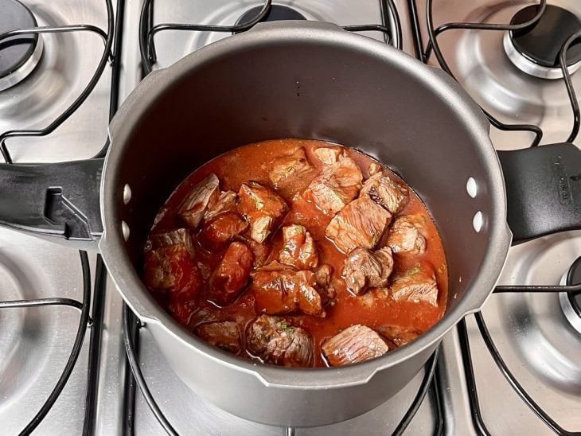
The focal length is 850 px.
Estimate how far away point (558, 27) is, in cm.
65.2
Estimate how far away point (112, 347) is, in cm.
54.2
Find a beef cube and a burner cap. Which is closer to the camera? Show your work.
Beef cube: at (286, 291), depth ≈ 55.6 cm
Burner cap: at (271, 14), depth ≈ 64.4 cm
Depths: 55.6 < 64.4
Closer: beef cube
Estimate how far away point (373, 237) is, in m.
0.587
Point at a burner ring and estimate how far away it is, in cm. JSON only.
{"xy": [532, 65], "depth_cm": 64.0}
